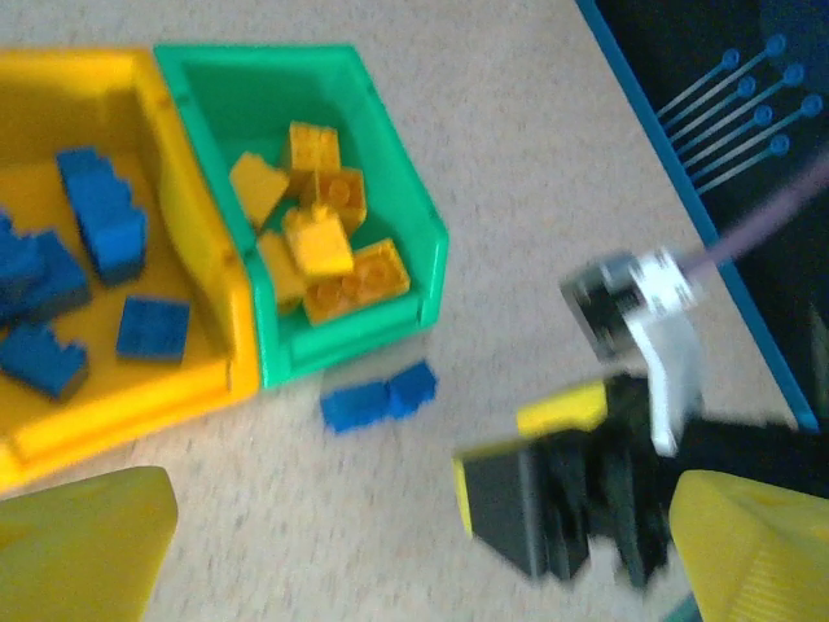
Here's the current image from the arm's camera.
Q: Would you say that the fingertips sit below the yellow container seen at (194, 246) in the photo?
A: Yes.
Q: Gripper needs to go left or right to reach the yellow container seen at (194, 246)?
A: Left.
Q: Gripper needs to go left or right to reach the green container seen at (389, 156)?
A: Left.
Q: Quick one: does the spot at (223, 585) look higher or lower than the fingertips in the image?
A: Lower.
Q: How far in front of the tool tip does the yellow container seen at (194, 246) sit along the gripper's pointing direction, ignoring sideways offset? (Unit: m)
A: Roughly 0.167m.
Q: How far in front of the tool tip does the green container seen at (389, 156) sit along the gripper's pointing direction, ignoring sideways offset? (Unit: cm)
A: Roughly 24.7cm.
